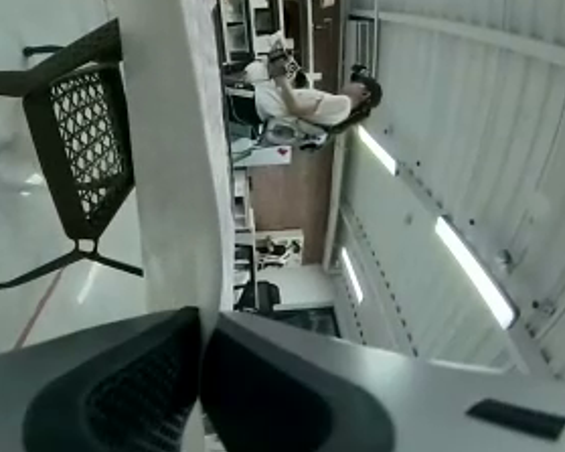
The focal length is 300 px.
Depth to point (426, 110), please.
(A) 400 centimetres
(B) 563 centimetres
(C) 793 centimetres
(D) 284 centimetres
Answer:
(D) 284 centimetres
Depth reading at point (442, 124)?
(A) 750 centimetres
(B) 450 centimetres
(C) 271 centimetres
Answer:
(C) 271 centimetres
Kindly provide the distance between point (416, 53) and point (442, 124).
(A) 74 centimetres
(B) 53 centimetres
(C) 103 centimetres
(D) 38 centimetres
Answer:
(A) 74 centimetres
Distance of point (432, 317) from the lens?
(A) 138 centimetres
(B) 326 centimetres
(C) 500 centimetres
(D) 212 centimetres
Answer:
(B) 326 centimetres
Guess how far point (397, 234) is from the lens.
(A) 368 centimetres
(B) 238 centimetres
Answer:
(A) 368 centimetres
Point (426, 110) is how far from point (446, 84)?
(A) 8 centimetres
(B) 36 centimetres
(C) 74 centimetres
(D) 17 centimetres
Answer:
(B) 36 centimetres
